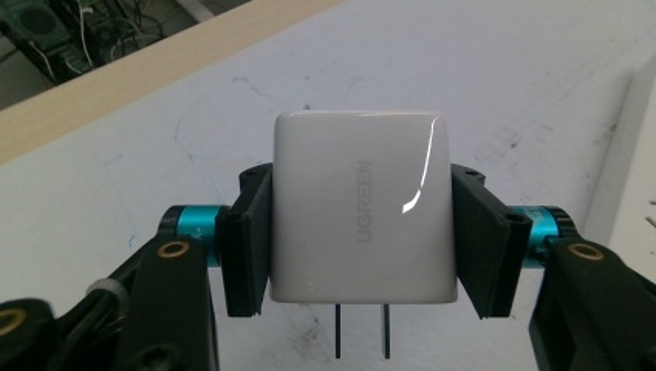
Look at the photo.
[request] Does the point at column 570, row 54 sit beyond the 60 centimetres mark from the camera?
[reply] no
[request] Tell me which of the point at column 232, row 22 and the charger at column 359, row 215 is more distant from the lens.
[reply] Checking the point at column 232, row 22 against the charger at column 359, row 215, the farther from the camera turns out to be the point at column 232, row 22.
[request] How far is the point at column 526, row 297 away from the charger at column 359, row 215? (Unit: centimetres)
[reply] The distance of the point at column 526, row 297 from the charger at column 359, row 215 is about 14.7 centimetres.
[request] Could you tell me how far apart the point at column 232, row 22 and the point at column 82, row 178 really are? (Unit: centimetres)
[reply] distance from the point at column 232, row 22 to the point at column 82, row 178 is roughly 19.1 centimetres
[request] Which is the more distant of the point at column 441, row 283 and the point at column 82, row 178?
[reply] As for the point at column 441, row 283 and the point at column 82, row 178, the farther away is the point at column 82, row 178.
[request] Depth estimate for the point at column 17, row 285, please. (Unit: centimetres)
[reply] Looking through the camera, the point at column 17, row 285 is about 19.7 centimetres away.
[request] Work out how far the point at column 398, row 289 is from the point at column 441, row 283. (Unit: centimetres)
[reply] The Euclidean distance from the point at column 398, row 289 to the point at column 441, row 283 measures 1.1 centimetres.
